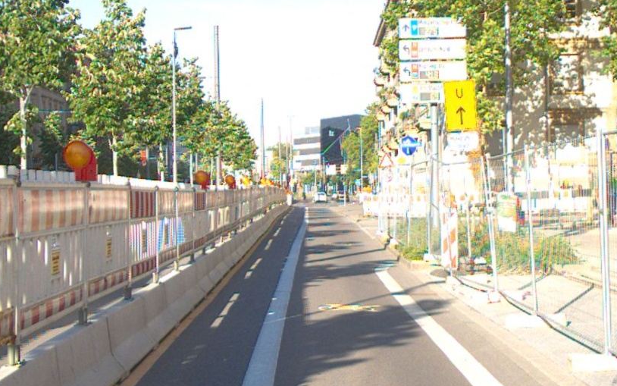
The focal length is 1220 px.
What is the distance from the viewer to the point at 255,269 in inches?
1007

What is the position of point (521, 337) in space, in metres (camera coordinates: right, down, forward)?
(2.37, 1.54, 13.58)

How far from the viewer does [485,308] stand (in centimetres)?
1722

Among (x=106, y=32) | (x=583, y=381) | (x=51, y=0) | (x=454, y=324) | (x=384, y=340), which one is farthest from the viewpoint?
(x=106, y=32)

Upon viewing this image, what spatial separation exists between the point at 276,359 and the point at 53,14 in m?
10.5

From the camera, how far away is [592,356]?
1156 cm

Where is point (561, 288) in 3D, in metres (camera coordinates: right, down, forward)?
(4.06, 1.46, 19.58)

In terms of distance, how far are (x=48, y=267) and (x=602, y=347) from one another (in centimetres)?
542

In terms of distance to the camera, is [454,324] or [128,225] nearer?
[128,225]

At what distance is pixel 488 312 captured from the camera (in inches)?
653

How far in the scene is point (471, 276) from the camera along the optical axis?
22.9 meters

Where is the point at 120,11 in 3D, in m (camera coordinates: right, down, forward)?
(-4.64, -4.27, 30.35)

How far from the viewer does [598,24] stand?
5857cm

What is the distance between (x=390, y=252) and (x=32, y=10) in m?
14.2

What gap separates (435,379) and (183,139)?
40330 mm

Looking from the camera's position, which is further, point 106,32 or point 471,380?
point 106,32

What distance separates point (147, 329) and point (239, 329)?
8.04 feet

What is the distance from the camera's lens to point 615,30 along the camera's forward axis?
5208 cm

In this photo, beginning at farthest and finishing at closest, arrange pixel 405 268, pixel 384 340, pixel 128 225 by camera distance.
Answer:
pixel 405 268
pixel 384 340
pixel 128 225

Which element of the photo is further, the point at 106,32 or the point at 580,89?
the point at 580,89

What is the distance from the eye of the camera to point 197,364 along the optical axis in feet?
37.3

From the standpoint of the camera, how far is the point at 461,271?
20450 millimetres

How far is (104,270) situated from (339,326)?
521 centimetres
